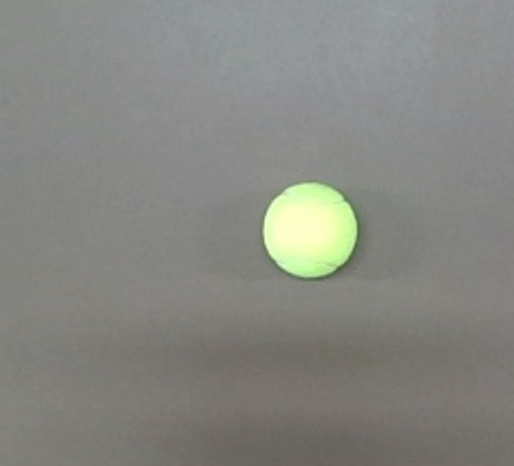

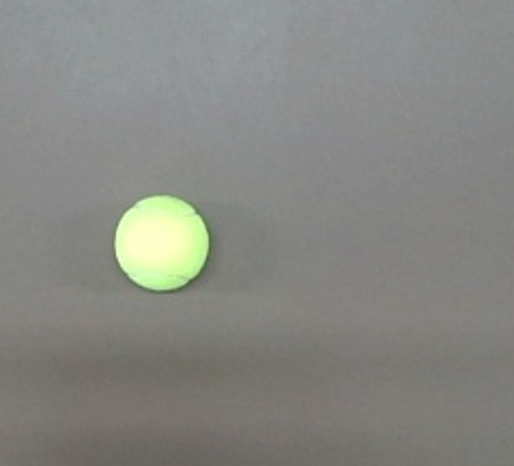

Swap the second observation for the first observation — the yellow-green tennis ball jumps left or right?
Right

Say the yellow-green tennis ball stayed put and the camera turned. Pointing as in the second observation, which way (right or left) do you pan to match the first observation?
Left

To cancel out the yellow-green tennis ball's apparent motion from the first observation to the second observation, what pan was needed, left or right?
Left

